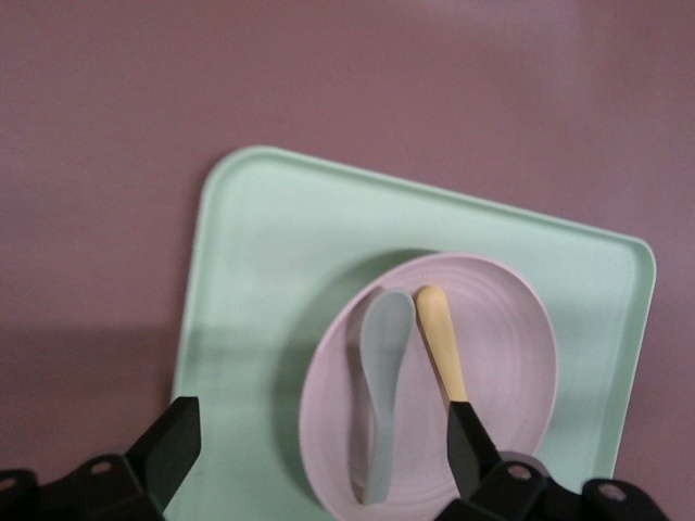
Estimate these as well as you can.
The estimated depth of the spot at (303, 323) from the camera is 25.6 centimeters.
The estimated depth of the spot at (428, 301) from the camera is 26.4 centimeters.
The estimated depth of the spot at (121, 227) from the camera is 21.9 centimeters.
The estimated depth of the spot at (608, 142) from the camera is 34.0 centimeters.
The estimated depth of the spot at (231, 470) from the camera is 25.1 centimeters.
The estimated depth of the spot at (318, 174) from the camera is 24.9 centimeters.
